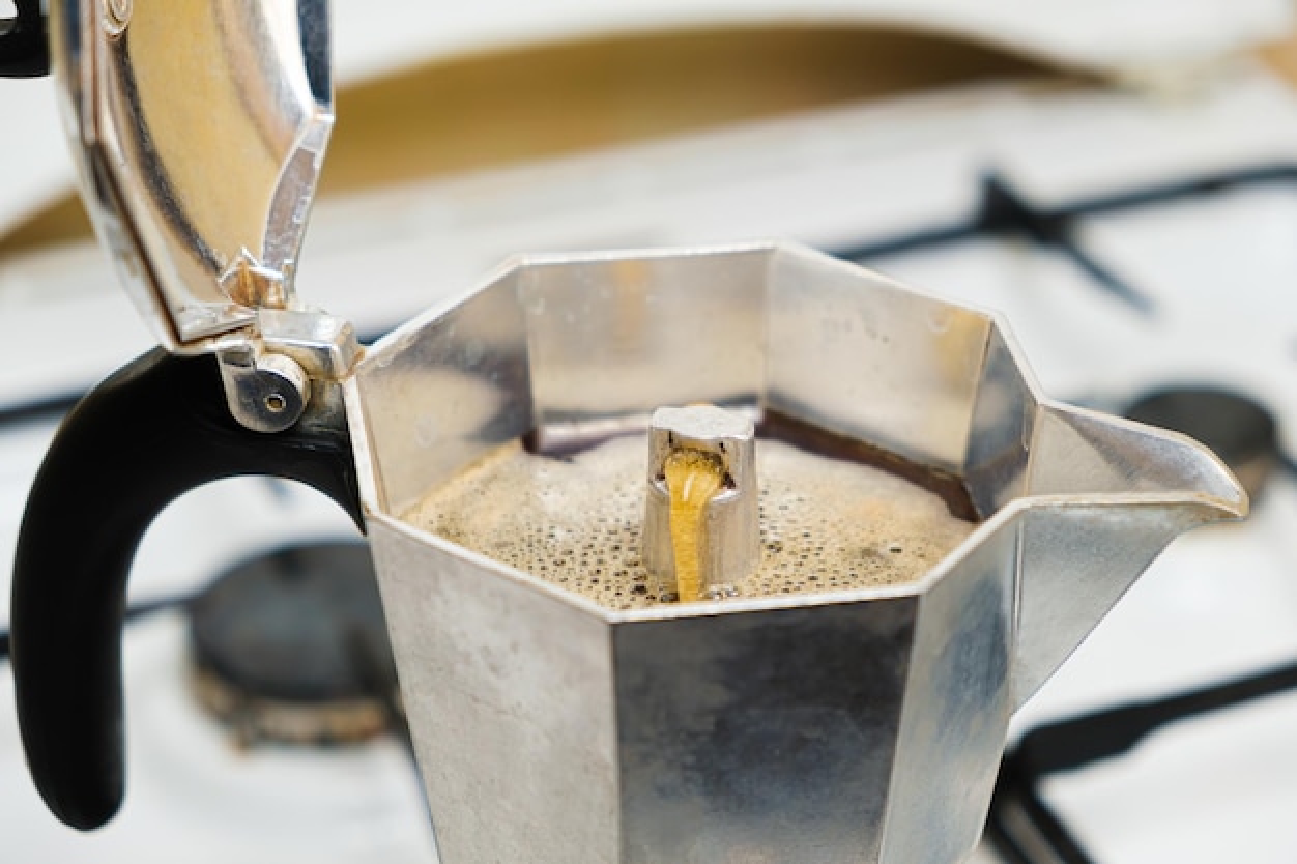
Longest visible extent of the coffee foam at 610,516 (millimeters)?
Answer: 87
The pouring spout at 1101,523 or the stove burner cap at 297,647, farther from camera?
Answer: stove burner cap
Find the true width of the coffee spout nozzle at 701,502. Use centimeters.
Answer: 1.6
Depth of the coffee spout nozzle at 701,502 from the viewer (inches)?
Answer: 13.2
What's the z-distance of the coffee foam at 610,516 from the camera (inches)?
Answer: 14.3
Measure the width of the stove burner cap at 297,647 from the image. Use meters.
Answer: 0.045
